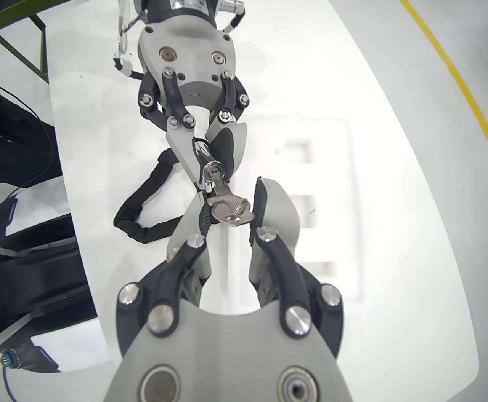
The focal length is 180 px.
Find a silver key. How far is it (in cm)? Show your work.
Position in the image: (231, 209)
Edges: (212, 214), (233, 194)
Span in pixels = sqrt((233 - 212)^2 + (214 - 194)^2) = 29 px
True span ≈ 1.8 cm
Depth = focal length * true span / span in pixels = 180 * 1.8 / 29 = 11.2 cm
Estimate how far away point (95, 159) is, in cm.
29.9
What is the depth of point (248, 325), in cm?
5.7
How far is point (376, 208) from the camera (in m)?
0.297
